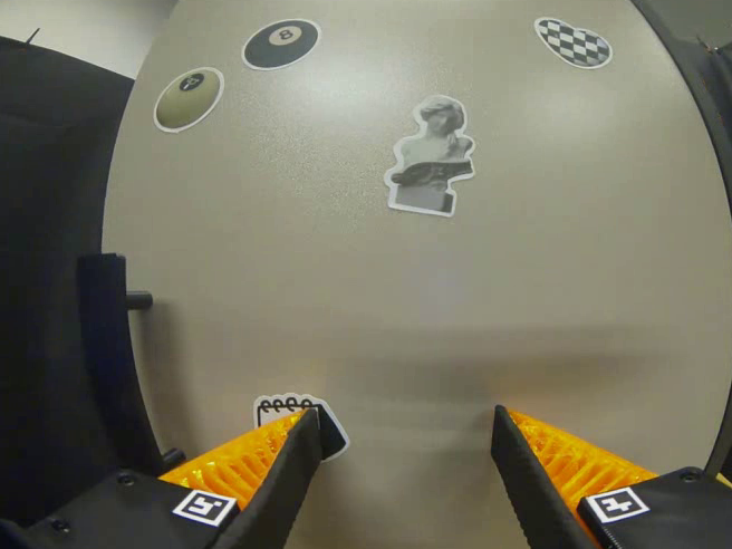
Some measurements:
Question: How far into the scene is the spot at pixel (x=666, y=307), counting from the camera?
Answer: Approximately 5.2 in

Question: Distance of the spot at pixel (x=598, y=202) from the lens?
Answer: Approximately 5.5 in

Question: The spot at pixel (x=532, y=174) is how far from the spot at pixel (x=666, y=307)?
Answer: Approximately 4.2 in

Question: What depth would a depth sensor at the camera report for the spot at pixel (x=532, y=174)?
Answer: Approximately 5.7 in

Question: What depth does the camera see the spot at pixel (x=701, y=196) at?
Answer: Approximately 5.2 in

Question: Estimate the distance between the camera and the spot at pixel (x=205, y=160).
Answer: Approximately 6.4 in

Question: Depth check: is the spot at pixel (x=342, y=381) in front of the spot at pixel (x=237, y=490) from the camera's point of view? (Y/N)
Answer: N

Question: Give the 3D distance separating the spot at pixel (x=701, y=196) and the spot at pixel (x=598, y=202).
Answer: Approximately 3.3 in

